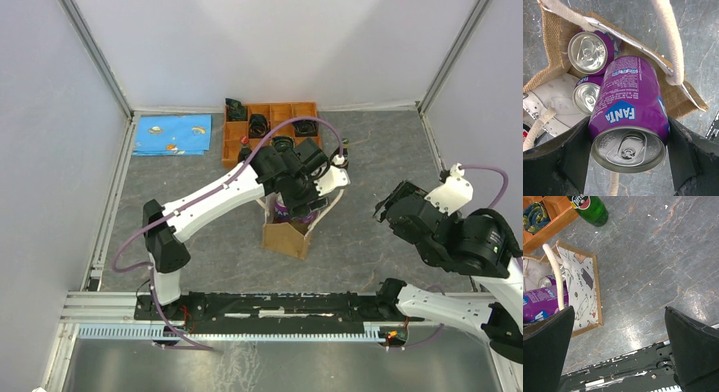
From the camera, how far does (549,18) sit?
0.596ft

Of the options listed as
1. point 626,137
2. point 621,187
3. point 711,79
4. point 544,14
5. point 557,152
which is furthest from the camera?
point 621,187

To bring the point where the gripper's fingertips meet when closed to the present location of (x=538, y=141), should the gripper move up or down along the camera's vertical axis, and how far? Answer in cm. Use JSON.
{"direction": "down", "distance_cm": 6.2}

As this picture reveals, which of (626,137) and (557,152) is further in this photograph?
(626,137)

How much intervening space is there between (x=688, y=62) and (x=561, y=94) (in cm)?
24.0

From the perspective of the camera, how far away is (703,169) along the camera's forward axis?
0.217ft

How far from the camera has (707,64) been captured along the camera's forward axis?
29.6 centimetres

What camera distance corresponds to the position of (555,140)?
0.305 ft

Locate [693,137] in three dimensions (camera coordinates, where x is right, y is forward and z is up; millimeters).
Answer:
(42, 90, -23)

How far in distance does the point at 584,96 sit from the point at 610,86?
11.8 centimetres

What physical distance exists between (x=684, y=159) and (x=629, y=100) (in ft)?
0.163

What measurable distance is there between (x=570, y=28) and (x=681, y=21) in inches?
7.54

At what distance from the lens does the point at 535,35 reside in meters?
0.333

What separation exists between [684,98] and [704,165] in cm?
14.4

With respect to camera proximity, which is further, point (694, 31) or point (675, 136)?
point (694, 31)

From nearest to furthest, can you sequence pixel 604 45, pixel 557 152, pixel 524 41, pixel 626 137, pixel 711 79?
pixel 557 152
pixel 626 137
pixel 604 45
pixel 711 79
pixel 524 41

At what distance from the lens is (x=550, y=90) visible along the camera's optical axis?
0.258 m

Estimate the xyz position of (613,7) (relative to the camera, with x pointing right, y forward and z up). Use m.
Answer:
(-0.013, 0.290, 0.164)

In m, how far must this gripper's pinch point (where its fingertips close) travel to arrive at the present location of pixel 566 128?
0.121

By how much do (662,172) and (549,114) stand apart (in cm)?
32.8

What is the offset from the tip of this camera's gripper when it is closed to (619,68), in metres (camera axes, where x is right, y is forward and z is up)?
(-0.009, 0.002, 0.046)

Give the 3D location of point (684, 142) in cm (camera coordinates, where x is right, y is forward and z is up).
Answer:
(3.6, 8.9, -2.5)

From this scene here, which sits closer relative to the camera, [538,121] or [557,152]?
[557,152]

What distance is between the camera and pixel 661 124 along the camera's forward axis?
0.105 m

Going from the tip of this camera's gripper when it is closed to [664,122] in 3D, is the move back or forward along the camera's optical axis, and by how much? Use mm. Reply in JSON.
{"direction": "back", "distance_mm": 40}

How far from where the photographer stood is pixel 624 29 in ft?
0.984

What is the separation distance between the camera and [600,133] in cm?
10.0
